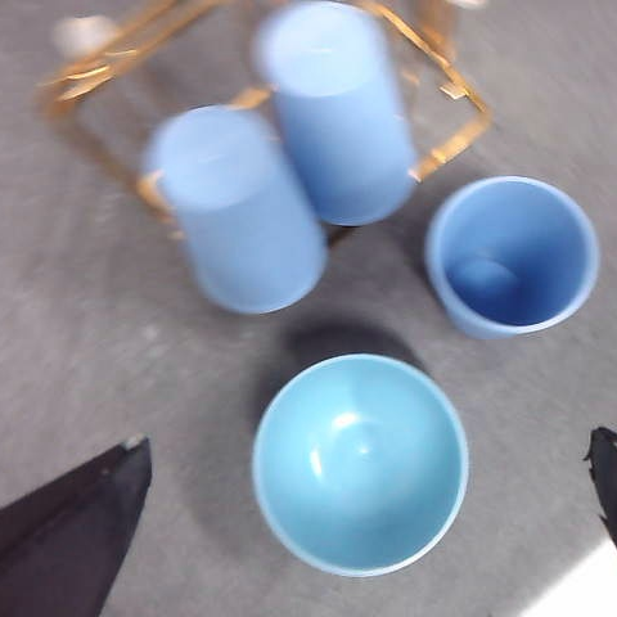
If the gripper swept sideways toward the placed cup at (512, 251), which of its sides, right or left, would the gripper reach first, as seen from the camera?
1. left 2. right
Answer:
1
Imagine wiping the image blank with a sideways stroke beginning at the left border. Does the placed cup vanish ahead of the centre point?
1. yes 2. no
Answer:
2
